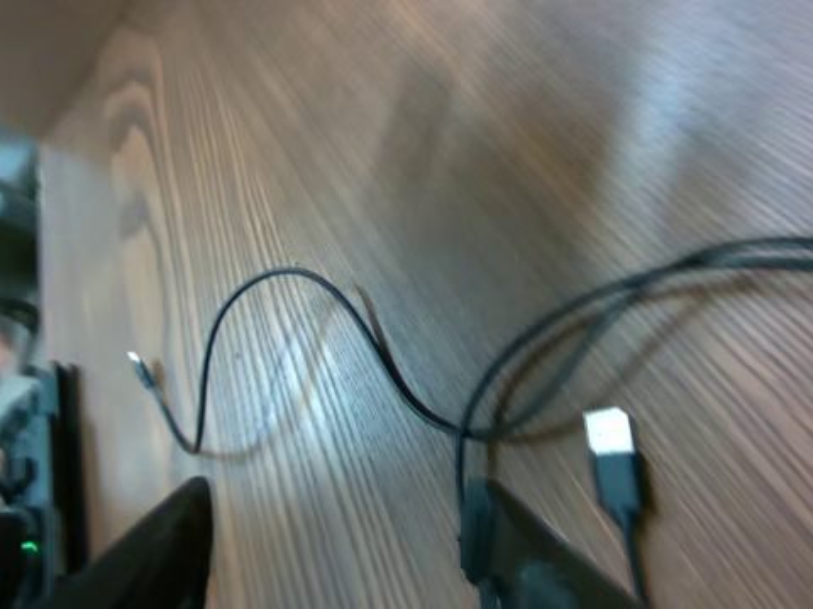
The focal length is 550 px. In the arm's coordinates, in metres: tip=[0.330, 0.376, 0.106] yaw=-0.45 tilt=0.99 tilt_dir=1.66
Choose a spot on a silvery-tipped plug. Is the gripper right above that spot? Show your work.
Silvery-tipped plug: pixel (610, 449)
Spot straight below the gripper: (564, 509)
Error right in the picture: about 0.018 m
Error up in the picture: about 0.018 m
Picture right, in the arm's axes = (cos(yaw), sin(yaw)) = (cos(-0.45), sin(-0.45)) = (0.900, -0.435)
Picture up, in the arm's axes = (-sin(yaw), cos(yaw)) = (0.435, 0.900)
Move = error right * picture right + error up * picture up = 0.018 * (0.900, -0.435) + 0.018 * (0.435, 0.900) = (0.024, 0.008) m
New position = tip + move = (0.330, 0.376) + (0.024, 0.008) = (0.354, 0.384) m
Length of the move = sqrt(0.024^2 + 0.008^2) = 0.025 m
Lined up (within 0.02 m)? 0.025 >= 0.02, so no
